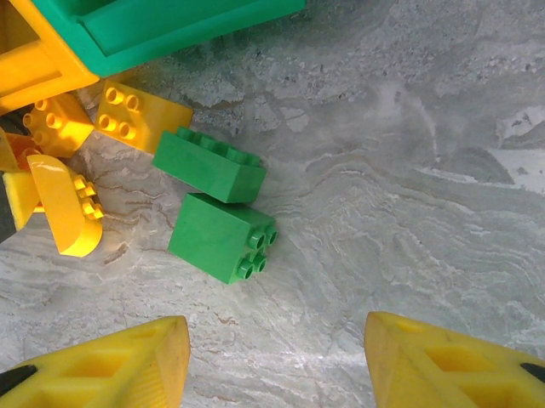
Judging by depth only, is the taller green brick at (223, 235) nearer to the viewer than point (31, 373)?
nope
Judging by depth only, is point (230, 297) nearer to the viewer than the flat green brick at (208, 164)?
nope
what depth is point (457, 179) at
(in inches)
approx. 5.8 in
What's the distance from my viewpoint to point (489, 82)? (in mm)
approx. 141 mm
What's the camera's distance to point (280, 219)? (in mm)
approx. 178 mm
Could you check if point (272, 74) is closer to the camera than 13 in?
yep
